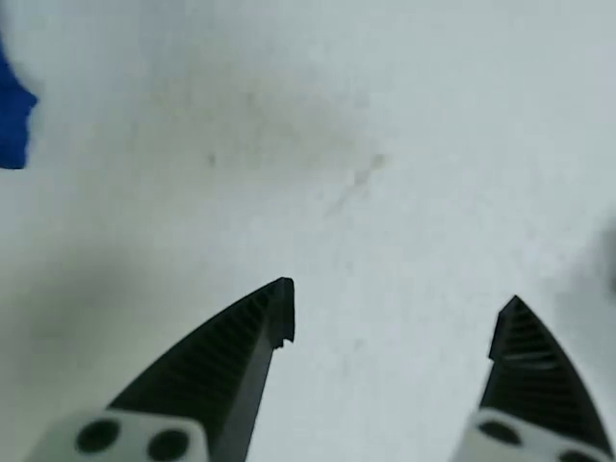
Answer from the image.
### Tell me the distance between the camera and the point at (358, 321). Report lengths in cm. Leave out the unit.
20.7

### Tell me the distance between the camera and the point at (308, 410). Report lengths in cm. Leave out the unit.
20.4

### Tell me the distance between the camera and the point at (17, 160). Report lengths in cm. Leave out the unit.
19.3

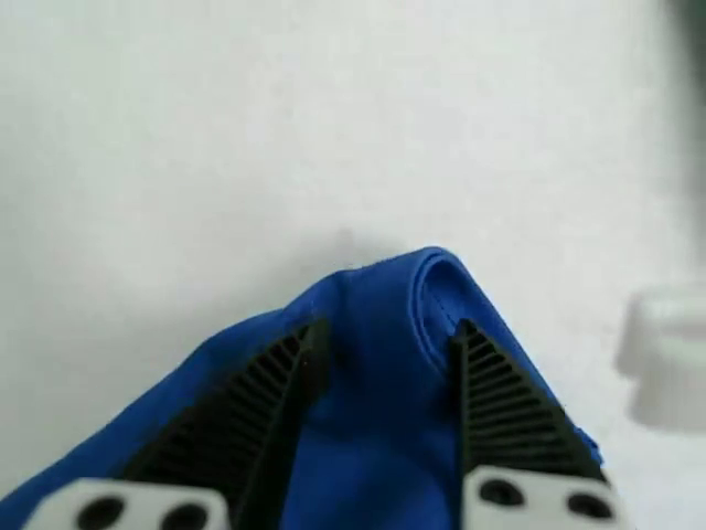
### Tell me the distance between the camera and the point at (673, 71). Report lengths in cm. Leave out the unit.
15.8

### Tell me the distance between the camera and the point at (124, 141). Report lengths in cm. Leave out the unit.
16.0

### Tell me the distance between the camera and the point at (481, 353). Report lengths in cm. Leave out the unit.
11.4

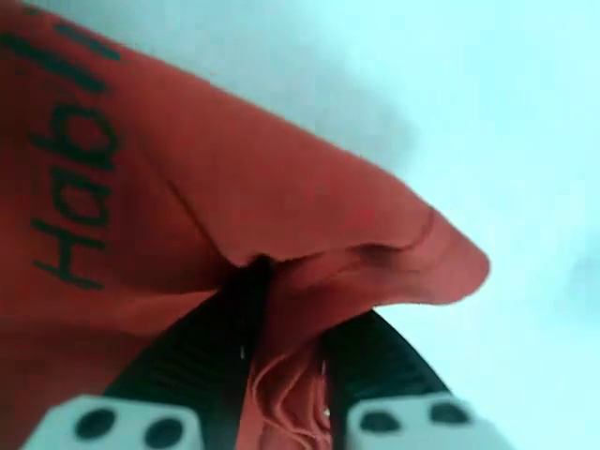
### Tell me the distance between the camera and the point at (421, 383). Report lengths in cm. Leave out the unit.
8.7

### Tell me the distance between the camera and the point at (427, 377). Report lengths in cm. Leave out the unit.
8.9

### Tell me the distance between the camera and the point at (244, 66). Report lengths in cm. Leave out the unit.
9.5

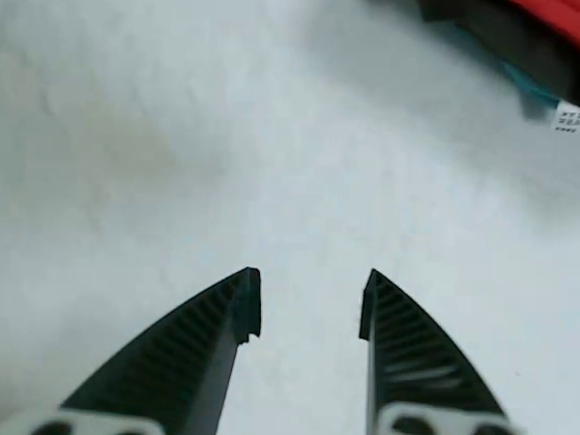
### Tell me the distance between the camera and the point at (414, 141). Report lengths in cm. Leave out the unit.
20.0

### Tell me the distance between the camera and the point at (206, 134). Report lengths in cm. Leave out the unit.
18.6

### Tell me the distance between the camera and the point at (367, 49). Report lengths in cm. Leave out the unit.
19.6

